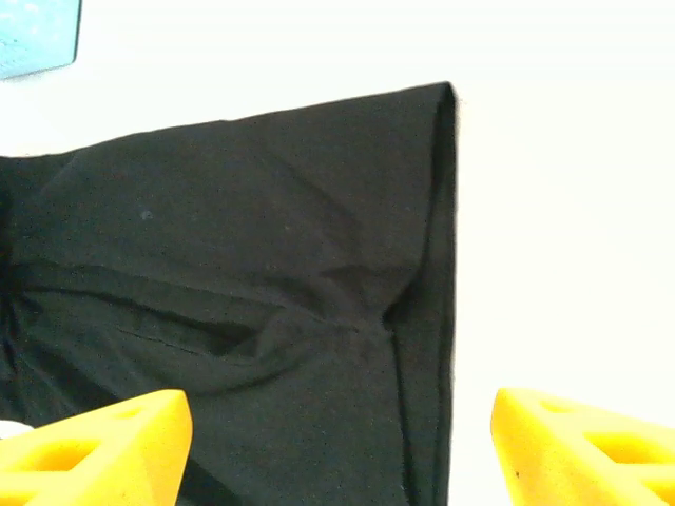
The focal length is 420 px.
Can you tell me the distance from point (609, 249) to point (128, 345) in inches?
11.37

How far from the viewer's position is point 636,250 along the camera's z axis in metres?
0.14

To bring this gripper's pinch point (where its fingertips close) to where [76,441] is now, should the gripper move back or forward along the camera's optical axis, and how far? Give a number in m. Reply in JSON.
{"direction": "back", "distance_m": 0.022}

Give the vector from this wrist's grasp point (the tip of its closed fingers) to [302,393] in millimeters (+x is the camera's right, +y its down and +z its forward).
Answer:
(-17, 37, 120)

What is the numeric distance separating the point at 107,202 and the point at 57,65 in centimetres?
18.1

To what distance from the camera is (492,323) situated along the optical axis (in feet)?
0.56

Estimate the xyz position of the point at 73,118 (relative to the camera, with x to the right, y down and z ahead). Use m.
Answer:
(-0.238, -0.125, 0.377)

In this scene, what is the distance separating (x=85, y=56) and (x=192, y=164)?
202 millimetres

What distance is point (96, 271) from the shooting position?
32.1cm

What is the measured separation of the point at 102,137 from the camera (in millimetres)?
347

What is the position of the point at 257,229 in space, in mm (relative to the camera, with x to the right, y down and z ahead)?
(-42, -14, 234)

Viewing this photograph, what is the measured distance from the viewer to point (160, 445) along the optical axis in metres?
0.08

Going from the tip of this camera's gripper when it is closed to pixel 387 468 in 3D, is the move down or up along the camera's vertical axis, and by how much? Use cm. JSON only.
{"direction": "down", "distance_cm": 6.2}

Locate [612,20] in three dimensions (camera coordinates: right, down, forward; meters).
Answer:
(0.103, -0.086, 0.151)

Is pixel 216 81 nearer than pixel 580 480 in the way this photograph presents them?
No

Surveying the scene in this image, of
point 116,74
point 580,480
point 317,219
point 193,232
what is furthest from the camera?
point 116,74

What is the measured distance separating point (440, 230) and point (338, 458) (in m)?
0.12

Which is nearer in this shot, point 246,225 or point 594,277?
point 594,277

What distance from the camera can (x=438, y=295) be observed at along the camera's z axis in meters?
0.18

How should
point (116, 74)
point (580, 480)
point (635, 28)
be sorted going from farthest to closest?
point (116, 74), point (635, 28), point (580, 480)

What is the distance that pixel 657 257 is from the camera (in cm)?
14.2

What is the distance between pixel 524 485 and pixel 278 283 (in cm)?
16.2

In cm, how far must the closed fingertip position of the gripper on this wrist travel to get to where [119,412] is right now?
4.5

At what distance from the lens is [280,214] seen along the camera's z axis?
0.23 m

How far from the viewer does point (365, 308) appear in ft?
0.64

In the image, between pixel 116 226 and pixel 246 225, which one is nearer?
pixel 246 225

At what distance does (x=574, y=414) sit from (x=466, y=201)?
0.12 metres
